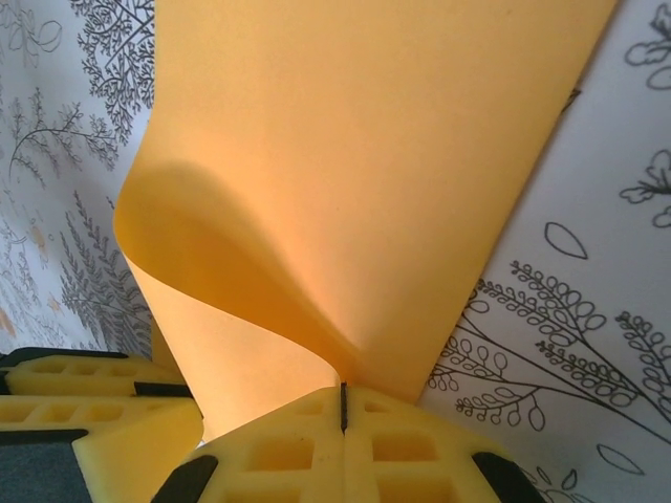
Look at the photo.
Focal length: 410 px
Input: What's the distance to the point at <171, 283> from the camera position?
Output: roughly 10.5 centimetres
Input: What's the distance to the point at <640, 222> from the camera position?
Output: roughly 5.3 centimetres
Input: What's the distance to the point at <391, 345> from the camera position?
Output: roughly 8.1 centimetres
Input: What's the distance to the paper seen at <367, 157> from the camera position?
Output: roughly 7.0 centimetres
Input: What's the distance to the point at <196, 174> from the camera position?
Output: roughly 9.7 centimetres
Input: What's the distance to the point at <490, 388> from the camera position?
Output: roughly 7.5 centimetres
